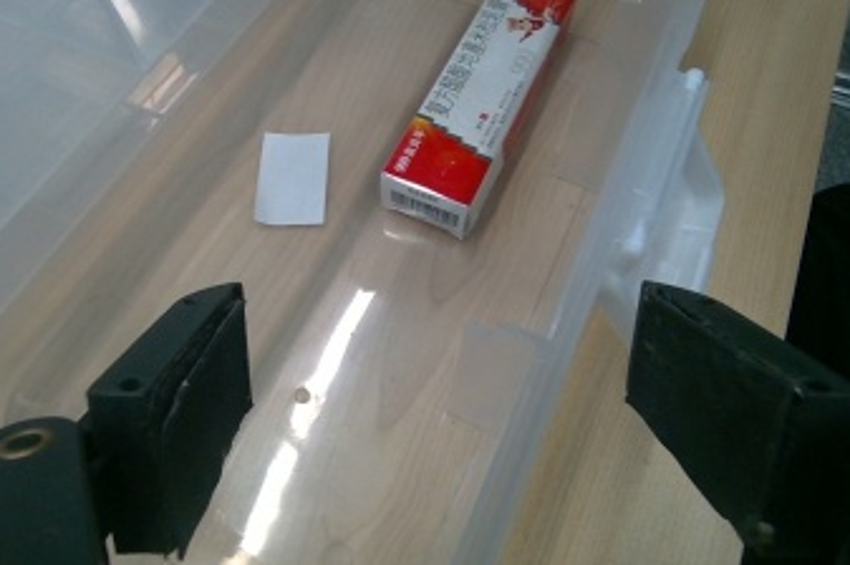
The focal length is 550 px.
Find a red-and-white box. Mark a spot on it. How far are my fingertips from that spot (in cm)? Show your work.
Where the fingertips would meet: at (427, 321), depth ≈ 11.4 cm
Red-and-white box: at (445, 162), depth ≈ 22.7 cm
Ahead = object depth - fingertip depth = 22.7 - 11.4 = 11.3 cm
Right of the fingertips ≈ 1.7 cm
Down from the fingertips ≈ -5.8 cm
Distance = √(ahead² + right² + down²) = √(11.3² + 1.7² + (-5.8)²) = 12.8 cm
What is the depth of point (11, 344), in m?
0.231
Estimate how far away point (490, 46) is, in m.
0.256
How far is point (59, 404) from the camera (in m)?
0.218
